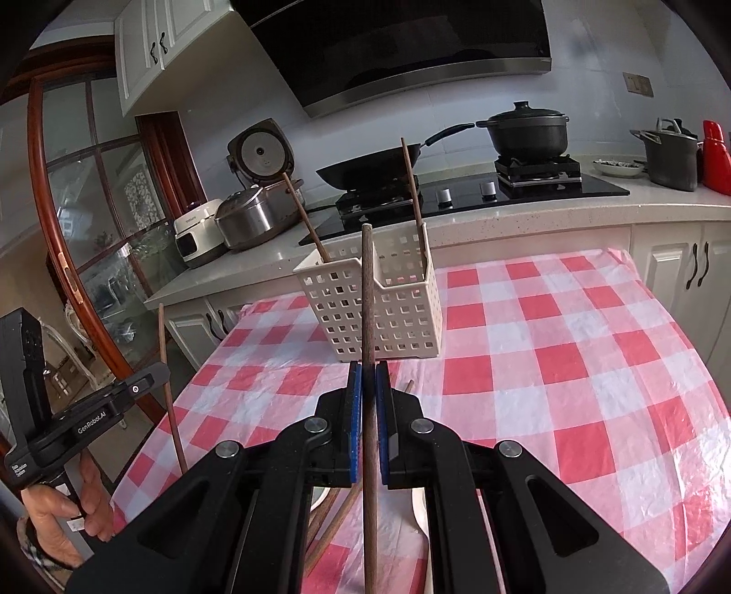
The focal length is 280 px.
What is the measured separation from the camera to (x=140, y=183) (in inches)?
38.83

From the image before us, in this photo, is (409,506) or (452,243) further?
(452,243)

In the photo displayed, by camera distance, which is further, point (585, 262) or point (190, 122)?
point (190, 122)

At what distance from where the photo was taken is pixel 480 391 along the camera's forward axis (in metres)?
0.270

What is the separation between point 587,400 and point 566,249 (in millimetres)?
349

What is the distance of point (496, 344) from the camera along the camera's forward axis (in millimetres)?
319

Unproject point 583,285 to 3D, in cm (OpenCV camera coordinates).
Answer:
(33.9, -2.6, 34.7)

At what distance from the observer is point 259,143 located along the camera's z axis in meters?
0.916

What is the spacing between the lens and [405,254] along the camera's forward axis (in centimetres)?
35.5

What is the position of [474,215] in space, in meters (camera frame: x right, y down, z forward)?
(0.198, -0.159, 0.476)

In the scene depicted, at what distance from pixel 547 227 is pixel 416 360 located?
34.1 cm

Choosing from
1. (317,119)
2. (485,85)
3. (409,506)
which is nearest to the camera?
(409,506)

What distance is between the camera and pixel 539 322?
0.323 m

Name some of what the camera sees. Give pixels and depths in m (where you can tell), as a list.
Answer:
- white perforated basket (389,315): 0.317 m
- darker chopstick (368,297)

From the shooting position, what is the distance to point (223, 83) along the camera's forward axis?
873 millimetres

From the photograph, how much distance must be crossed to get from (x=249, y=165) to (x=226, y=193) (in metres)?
0.299

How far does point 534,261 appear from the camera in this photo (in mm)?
451

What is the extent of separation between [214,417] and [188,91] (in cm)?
141.0
